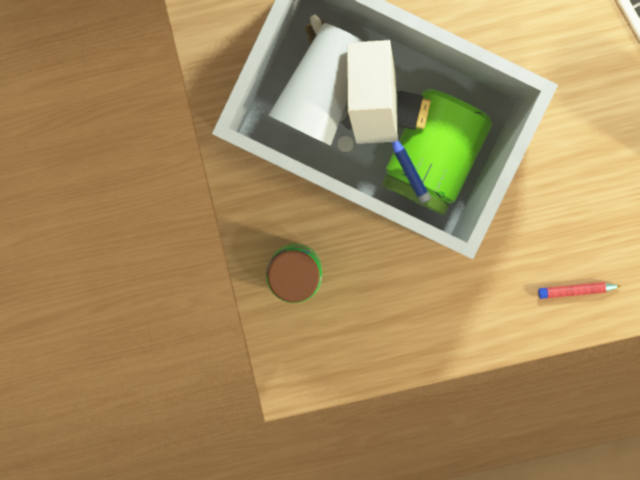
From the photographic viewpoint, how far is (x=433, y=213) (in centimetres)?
148.8

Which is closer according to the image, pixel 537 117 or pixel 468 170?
pixel 537 117

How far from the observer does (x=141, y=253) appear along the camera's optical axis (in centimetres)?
242.7

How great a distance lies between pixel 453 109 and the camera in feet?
4.580

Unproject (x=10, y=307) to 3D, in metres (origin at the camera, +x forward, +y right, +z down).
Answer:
(2.432, -0.591, 0.129)

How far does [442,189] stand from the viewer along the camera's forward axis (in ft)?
4.612

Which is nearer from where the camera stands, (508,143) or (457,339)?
(508,143)

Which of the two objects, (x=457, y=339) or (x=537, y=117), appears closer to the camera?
(x=537, y=117)

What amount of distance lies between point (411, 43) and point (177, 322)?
3.731 feet

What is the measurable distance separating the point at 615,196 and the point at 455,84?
22.9 centimetres

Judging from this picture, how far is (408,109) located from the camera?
4.584ft

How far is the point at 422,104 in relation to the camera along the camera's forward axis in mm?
1397

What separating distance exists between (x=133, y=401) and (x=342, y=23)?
118.1 cm

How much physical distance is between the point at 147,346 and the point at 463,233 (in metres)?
1.176

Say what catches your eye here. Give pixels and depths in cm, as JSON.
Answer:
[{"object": "marker", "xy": [411, 172], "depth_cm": 138.6}, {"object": "jar", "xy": [294, 273], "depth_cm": 138.3}]

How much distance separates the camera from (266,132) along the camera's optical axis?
4.864 feet

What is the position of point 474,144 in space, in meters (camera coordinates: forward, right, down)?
(1.412, 0.171, -0.106)

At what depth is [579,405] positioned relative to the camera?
2.443m
